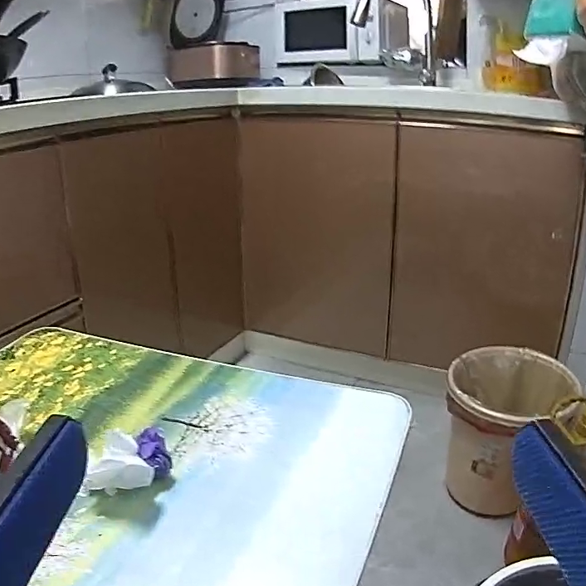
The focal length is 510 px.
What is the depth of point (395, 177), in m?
1.200
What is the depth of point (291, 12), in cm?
170.3
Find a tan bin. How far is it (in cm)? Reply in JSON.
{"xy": [496, 448], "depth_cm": 83.8}
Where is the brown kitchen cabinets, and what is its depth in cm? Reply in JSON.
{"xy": [314, 232], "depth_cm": 134.4}
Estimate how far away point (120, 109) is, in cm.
94.6
